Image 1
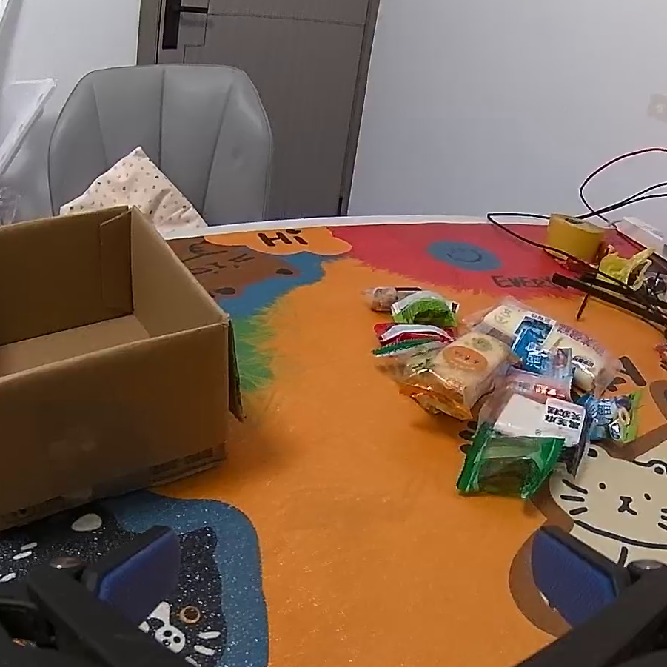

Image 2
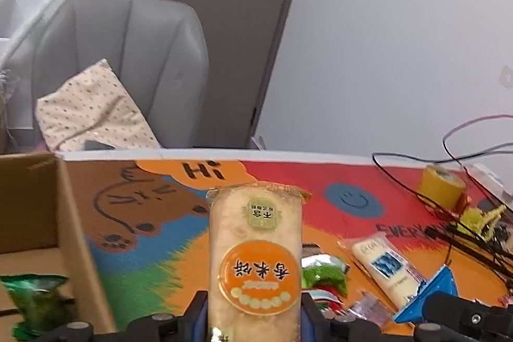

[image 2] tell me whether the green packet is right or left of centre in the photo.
left
